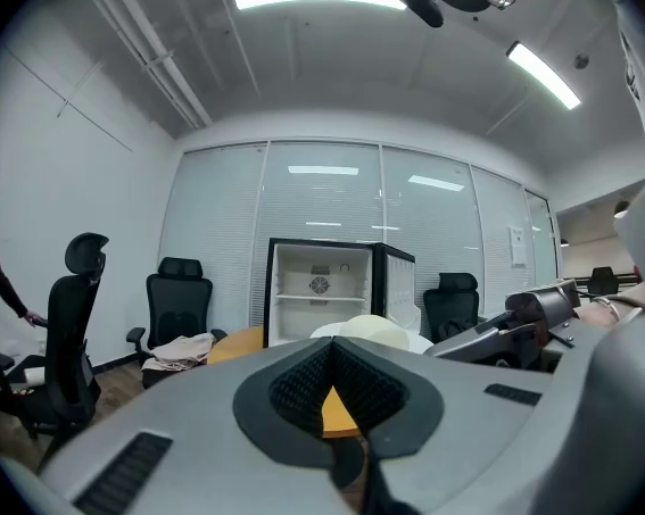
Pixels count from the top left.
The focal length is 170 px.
Give me the range from the camera to the point at (385, 248).
60 cm
Give me the range from the camera to the point at (439, 168).
142 cm
Give me the range from the camera to the point at (254, 227).
137 cm
Give me the range from the camera to the point at (460, 248).
131 cm
Give me the range from the camera to the point at (245, 202).
140 cm
Give me the range from the camera to the point at (385, 152).
144 cm
Camera distance of the point at (418, 258)?
131 cm
